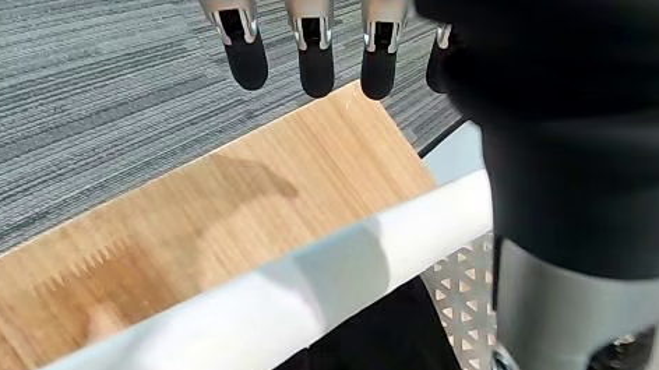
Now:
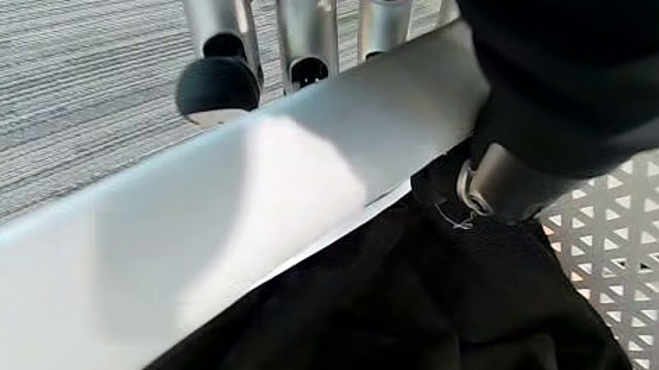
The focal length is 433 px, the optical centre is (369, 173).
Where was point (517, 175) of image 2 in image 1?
on the gripper
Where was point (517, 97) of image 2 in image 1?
on the gripper
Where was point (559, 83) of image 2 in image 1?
on the gripper
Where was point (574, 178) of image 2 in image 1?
on the gripper
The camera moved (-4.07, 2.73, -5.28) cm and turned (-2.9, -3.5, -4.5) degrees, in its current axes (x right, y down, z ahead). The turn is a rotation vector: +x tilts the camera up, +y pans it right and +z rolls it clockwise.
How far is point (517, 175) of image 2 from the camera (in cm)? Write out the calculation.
Same point in image 1: it moves with the camera, so can't triangulate
Estimated depth ≈ 9.7 cm
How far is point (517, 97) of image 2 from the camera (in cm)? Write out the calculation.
Same point in image 1: it moves with the camera, so can't triangulate
Estimated depth ≈ 7.3 cm
